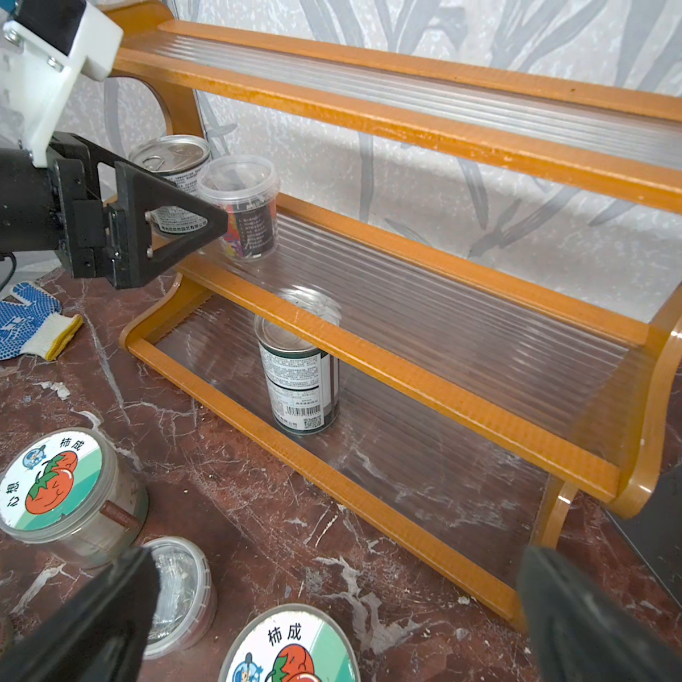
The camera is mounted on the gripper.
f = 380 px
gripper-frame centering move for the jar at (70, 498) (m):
left: 0.204, then down: 0.140
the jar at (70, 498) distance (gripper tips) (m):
0.287
